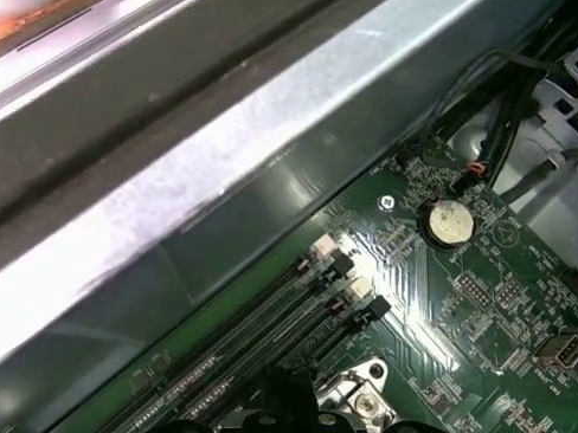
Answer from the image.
Of the two, pixel (368, 391) and pixel (270, 192), which is closest to the camera?
A. pixel (368, 391) B. pixel (270, 192)
B
Of the two, pixel (280, 24) and pixel (137, 347), which is closest to the camera?
A. pixel (280, 24) B. pixel (137, 347)
A
Of the two, pixel (513, 399) and pixel (120, 5), which is closest to the camera?
A. pixel (120, 5) B. pixel (513, 399)
B
How far away from the viewer does pixel (408, 265) sit?
A. 131 mm B. 204 mm
B
how far between pixel (137, 347) and pixel (270, 192)
A. 55 mm B. 86 mm C. 135 mm D. 211 mm
B
